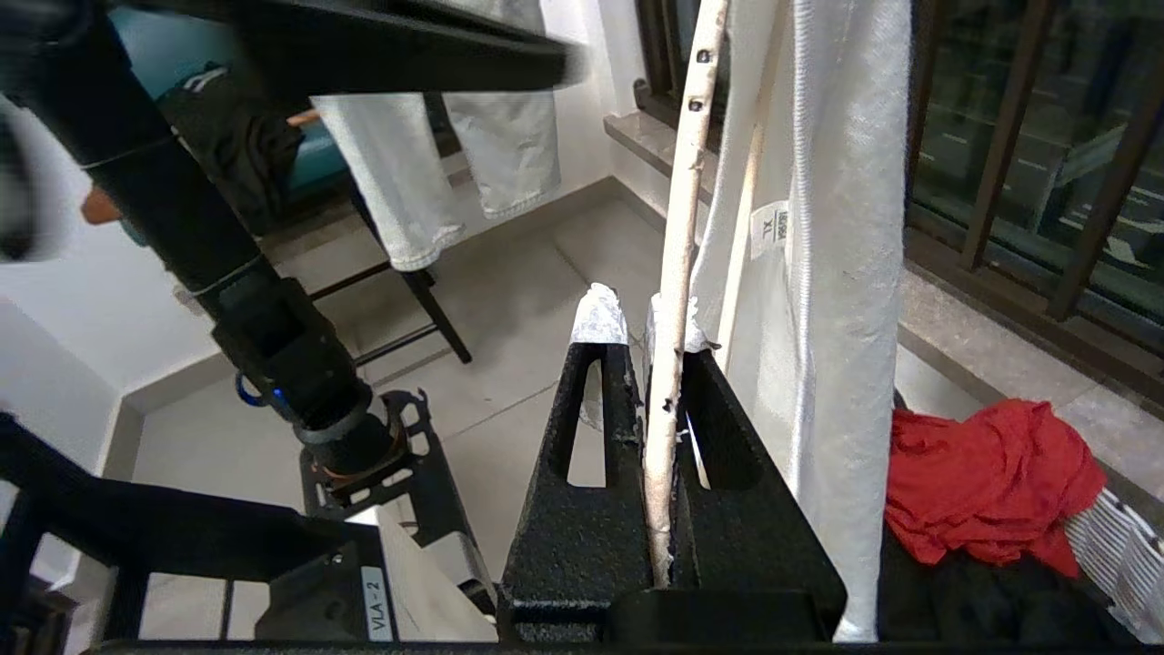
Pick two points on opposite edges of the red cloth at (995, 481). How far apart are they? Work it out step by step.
Physical size ≈ 16.7 cm
Endpoints: (988, 562), (1003, 401)
Apparent size = sqrt((1003 - 988)^2 + (562 - 401)^2) = 162 px
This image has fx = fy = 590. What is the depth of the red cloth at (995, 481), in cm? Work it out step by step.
Distance from the camera = focal length * physical size / apparent size = 590 * 16.7 / 162 = 60.8 cm
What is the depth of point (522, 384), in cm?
134.6
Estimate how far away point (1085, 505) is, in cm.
55.2
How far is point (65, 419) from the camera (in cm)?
130.9
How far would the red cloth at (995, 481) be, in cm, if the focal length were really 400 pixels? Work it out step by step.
Distance from the camera = focal length * physical size / apparent size = 400 * 16.7 / 162 = 41.2 cm
